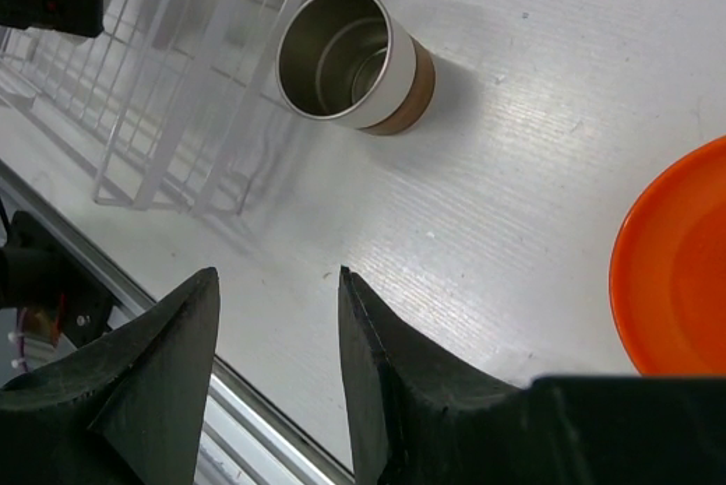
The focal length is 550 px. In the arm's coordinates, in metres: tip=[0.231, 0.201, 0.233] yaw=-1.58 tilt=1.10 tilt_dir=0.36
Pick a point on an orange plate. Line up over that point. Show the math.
Orange plate: pixel (670, 264)
Going straight down, the gripper lands at: (507, 277)
Error right in the picture ≈ 0.083 m
Error up in the picture ≈ 0.007 m
Picture right, in the arm's axes = (cos(yaw), sin(yaw)) = (cos(-1.58), sin(-1.58)) = (-0.009, -1.000)
Picture up, in the arm's axes = (-sin(yaw), cos(yaw)) = (1.000, -0.009)
Move = error right × picture right + error up × picture up = 0.083 × (-0.009, -1.000) + 0.007 × (1.000, -0.009) = (0.006, -0.083) m
New position = tip + move = (0.231, 0.201) + (0.006, -0.083) = (0.237, 0.118) m
Distance to move = √(0.006² + (-0.083)²) = 0.083 m
Lined up already (within 0.02 m)? 0.083 ≥ 0.02, so no
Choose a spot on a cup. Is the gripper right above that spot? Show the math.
Cup: pixel (355, 70)
Going straight down, the gripper lands at: (507, 277)
Error right in the picture ≈ -0.097 m
Error up in the picture ≈ 0.147 m
Picture right, in the arm's axes = (cos(yaw), sin(yaw)) = (cos(-1.58), sin(-1.58)) = (-0.009, -1.000)
Picture up, in the arm's axes = (-sin(yaw), cos(yaw)) = (1.000, -0.009)
Move = error right × picture right + error up × picture up = -0.097 × (-0.009, -1.000) + 0.147 × (1.000, -0.009) = (0.148, 0.096) m
New position = tip + move = (0.231, 0.201) + (0.148, 0.096) = (0.379, 0.297) m
Distance to move = √(0.148² + 0.096²) = 0.176 m
Lined up (within 0.02 m)? 0.176 ≥ 0.02, so no
